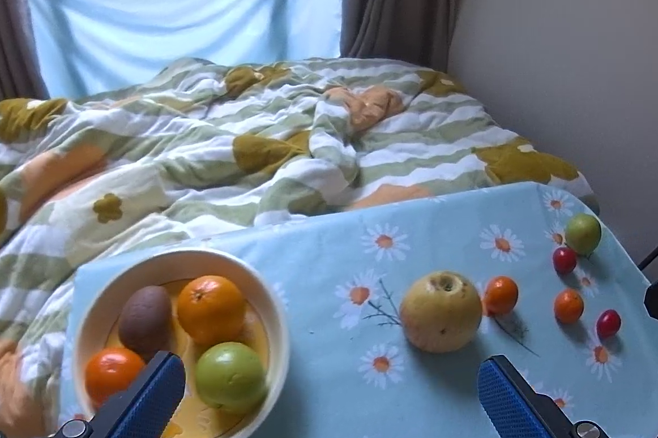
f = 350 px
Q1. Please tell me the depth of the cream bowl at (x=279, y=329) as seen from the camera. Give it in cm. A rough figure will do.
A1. 27 cm or so.

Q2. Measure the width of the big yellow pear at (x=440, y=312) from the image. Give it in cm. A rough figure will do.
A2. About 7 cm across.

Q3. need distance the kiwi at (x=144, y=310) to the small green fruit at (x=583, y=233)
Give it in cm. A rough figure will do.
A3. The distance is about 49 cm.

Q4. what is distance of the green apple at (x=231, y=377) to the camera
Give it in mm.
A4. It's 223 mm away.

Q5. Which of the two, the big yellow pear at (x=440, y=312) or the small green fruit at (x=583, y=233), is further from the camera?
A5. I think the small green fruit.

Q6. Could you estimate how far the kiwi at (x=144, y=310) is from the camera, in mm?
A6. Somewhere near 264 mm.

